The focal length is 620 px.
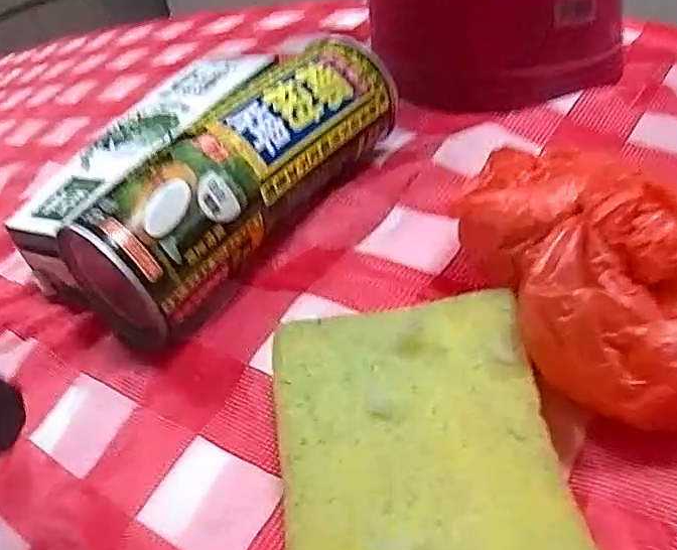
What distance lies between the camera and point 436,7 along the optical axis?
0.827 ft

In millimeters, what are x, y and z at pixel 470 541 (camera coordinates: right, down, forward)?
(24, 50, 107)

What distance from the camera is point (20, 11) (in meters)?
2.11

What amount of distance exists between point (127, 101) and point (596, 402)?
0.38 meters

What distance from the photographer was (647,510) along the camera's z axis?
118 mm

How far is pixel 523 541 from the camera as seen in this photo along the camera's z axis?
0.10 metres

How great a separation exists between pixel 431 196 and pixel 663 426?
130 millimetres

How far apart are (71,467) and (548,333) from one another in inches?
5.67

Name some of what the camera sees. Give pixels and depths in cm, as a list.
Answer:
- crumpled orange bag [637, 301]: 11.9 cm
- yellow sponge [435, 523]: 11.2 cm

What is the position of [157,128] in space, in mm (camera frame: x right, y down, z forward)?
(-77, -63, 248)

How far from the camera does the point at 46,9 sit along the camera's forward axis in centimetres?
203.6

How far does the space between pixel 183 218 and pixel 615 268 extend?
0.400ft

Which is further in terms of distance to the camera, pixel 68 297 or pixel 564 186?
pixel 68 297

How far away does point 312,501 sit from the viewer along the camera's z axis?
4.85 inches

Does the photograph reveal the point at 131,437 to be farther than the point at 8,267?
No

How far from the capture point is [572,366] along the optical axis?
0.408 feet

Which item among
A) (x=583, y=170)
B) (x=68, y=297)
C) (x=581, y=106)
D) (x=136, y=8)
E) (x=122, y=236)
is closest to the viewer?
(x=583, y=170)

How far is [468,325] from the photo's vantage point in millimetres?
148
